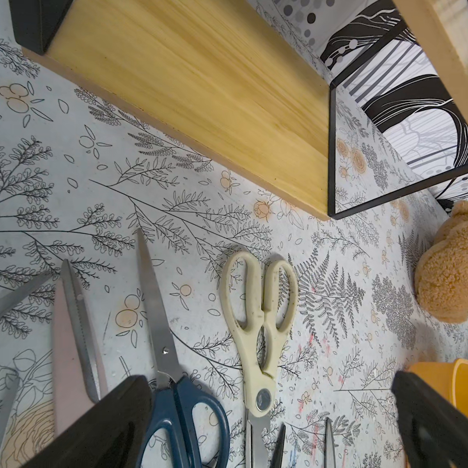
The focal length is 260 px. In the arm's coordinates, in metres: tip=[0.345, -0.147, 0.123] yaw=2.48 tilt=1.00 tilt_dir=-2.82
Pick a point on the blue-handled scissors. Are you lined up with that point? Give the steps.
Blue-handled scissors: at (177, 398)
Going straight down, the gripper lands at: (162, 358)
Error right in the picture ≈ 0.011 m
Error up in the picture ≈ -0.023 m
Picture right, in the arm's axes = (cos(yaw), sin(yaw)) = (cos(2.48), sin(2.48)) = (-0.789, 0.614)
Picture up, in the arm's axes = (-sin(yaw), cos(yaw)) = (-0.614, -0.789)
Move = error right × picture right + error up × picture up = 0.011 × (-0.789, 0.614) + (-0.023) × (-0.614, -0.789) = (0.005, 0.025) m
Goal = tip + move = (0.345, -0.147) + (0.005, 0.025) = (0.350, -0.122) m
Distance to move = √(0.005² + 0.025²) = 0.025 m
Lined up (within 0.02 m)? 0.025 ≥ 0.02, so no
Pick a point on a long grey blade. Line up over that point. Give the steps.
Long grey blade: at (73, 288)
Going straight down, the gripper lands at: (162, 358)
Error right in the picture ≈ -0.054 m
Error up in the picture ≈ 0.038 m
Picture right, in the arm's axes = (cos(yaw), sin(yaw)) = (cos(2.48), sin(2.48)) = (-0.789, 0.614)
Picture up, in the arm's axes = (-sin(yaw), cos(yaw)) = (-0.614, -0.789)
Move = error right × picture right + error up × picture up = -0.054 × (-0.789, 0.614) + 0.038 × (-0.614, -0.789) = (0.019, -0.063) m
Goal = tip + move = (0.345, -0.147) + (0.019, -0.063) = (0.364, -0.210) m
Distance to move = √(0.019² + (-0.063)²) = 0.066 m
Already lined up (within 0.02 m)? 0.066 ≥ 0.02, so no
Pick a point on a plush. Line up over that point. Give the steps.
Plush: at (465, 278)
Going straight down, the gripper lands at: (162, 358)
Error right in the picture ≈ 0.395 m
Error up in the picture ≈ 0.078 m
Picture right, in the arm's axes = (cos(yaw), sin(yaw)) = (cos(2.48), sin(2.48)) = (-0.789, 0.614)
Picture up, in the arm's axes = (-sin(yaw), cos(yaw)) = (-0.614, -0.789)
Move = error right × picture right + error up × picture up = 0.395 × (-0.789, 0.614) + 0.078 × (-0.614, -0.789) = (-0.360, 0.181) m
Goal = tip + move = (0.345, -0.147) + (-0.360, 0.181) = (-0.015, 0.034) m
Distance to move = √((-0.360)² + 0.181²) = 0.403 m
Already lined up (within 0.02 m)? 0.403 ≥ 0.02, so no
